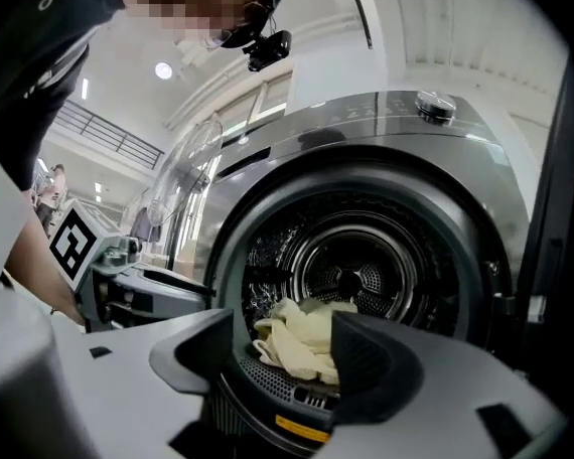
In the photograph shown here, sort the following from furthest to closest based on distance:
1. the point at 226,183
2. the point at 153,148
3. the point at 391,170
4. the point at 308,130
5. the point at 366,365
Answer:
1. the point at 153,148
2. the point at 226,183
3. the point at 308,130
4. the point at 391,170
5. the point at 366,365

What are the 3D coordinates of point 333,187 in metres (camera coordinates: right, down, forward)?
(0.068, -0.061, 0.212)

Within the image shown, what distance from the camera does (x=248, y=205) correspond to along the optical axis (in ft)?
0.867

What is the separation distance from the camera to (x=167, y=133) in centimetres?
318.8

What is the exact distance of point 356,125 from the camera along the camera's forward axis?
0.214m

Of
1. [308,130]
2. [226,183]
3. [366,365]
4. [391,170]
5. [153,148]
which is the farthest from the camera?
[153,148]

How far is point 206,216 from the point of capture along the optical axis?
31.9cm

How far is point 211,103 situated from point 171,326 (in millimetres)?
5087

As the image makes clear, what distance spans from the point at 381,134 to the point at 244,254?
0.991 feet

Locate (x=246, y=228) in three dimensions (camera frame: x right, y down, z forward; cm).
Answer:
(-7.2, -0.1, 26.1)

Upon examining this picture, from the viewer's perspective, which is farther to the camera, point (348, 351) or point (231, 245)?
point (231, 245)

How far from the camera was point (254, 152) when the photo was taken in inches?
12.19

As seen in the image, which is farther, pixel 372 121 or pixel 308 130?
pixel 308 130

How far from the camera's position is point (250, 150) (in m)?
0.321

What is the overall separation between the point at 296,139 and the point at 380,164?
154 millimetres

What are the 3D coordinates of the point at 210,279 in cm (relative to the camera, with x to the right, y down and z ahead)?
(-14.8, 9.7, 26.6)

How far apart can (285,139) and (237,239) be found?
21.3cm

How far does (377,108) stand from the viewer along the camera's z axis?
0.208m

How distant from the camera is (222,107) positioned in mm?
3386

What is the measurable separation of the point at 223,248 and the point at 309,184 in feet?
0.634

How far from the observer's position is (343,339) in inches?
2.72

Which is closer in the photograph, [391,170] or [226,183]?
[391,170]

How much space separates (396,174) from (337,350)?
0.692 feet
